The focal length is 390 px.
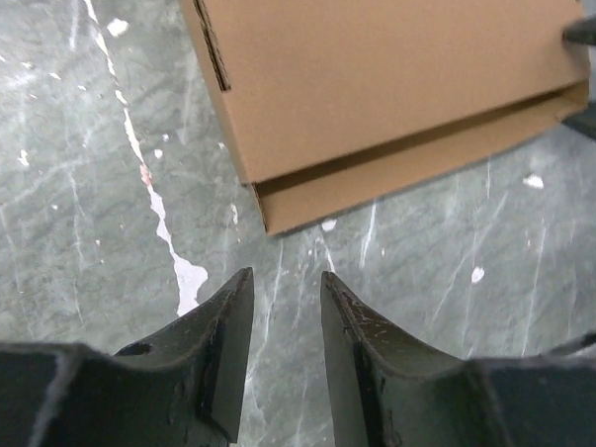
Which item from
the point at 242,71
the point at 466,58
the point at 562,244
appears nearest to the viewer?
the point at 242,71

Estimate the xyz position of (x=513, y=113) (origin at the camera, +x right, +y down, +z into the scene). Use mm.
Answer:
(127, -65, 230)

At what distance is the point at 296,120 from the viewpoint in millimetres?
175

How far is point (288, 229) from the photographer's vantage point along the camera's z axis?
205mm

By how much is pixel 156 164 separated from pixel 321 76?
9.0 cm

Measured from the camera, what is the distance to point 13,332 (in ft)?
0.589

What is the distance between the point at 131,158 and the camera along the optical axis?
0.611ft

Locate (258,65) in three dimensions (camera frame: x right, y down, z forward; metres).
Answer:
(-0.017, -0.068, 0.167)

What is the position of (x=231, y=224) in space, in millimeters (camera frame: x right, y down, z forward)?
(-35, 1, 202)

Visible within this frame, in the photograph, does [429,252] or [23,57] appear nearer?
[23,57]

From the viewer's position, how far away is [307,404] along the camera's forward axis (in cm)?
22.5

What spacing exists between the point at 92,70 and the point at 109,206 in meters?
0.063

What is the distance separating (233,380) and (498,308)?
0.685ft

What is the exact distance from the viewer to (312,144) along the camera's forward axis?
0.586ft

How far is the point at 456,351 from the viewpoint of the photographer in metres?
0.249

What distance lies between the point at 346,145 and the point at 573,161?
0.581 feet

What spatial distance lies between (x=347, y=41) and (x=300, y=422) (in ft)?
0.677

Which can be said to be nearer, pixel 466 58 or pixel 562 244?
pixel 466 58

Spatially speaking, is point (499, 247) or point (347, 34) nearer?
point (347, 34)

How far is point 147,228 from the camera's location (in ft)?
0.628

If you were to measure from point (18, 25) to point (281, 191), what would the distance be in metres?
0.139

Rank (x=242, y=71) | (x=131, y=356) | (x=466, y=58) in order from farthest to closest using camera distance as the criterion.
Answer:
(x=466, y=58), (x=242, y=71), (x=131, y=356)

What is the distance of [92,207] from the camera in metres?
0.184
